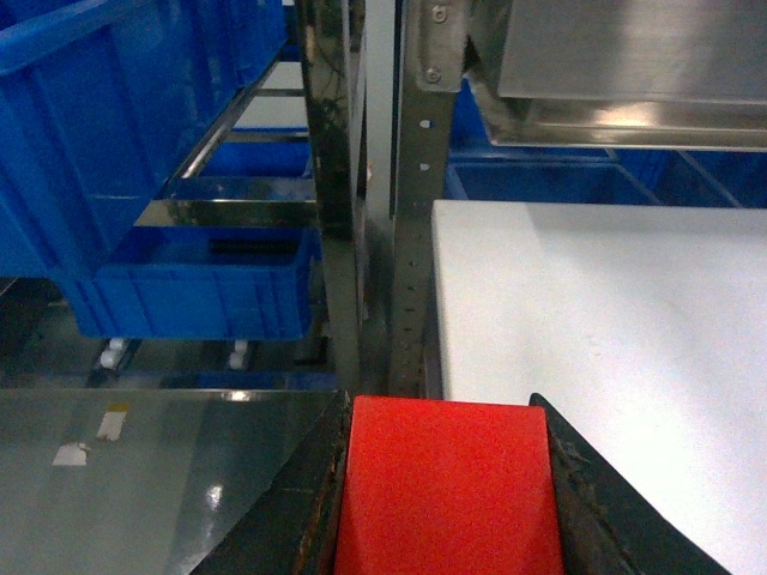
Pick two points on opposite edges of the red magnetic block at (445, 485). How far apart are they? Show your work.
Actual span ~ 3.4 cm
Edge pixels: (345, 485), (551, 485)
Span in pixels = 551 - 345 = 206 px
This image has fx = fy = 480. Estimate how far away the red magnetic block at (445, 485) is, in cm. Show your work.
Distance = focal length * actual span / span in pixels = 480 * 3.4 / 206 = 7.9 cm
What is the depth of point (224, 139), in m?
0.762
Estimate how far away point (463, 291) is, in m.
0.364
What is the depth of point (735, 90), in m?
0.299
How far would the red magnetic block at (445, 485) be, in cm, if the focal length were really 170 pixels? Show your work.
Distance = focal length * actual span / span in pixels = 170 * 3.4 / 206 = 2.8 cm
